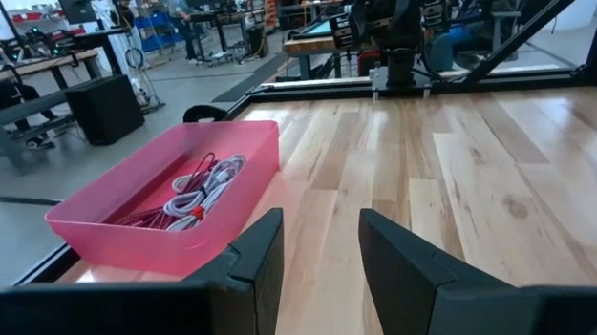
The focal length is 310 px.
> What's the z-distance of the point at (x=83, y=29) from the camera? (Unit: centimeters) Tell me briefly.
340.1 cm or so.
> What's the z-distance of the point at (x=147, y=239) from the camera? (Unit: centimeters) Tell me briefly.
27.5 cm or so.
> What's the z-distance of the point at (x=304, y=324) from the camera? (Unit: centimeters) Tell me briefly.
23.8 cm or so.
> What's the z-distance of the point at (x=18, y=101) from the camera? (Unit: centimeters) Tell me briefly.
280.7 cm or so.
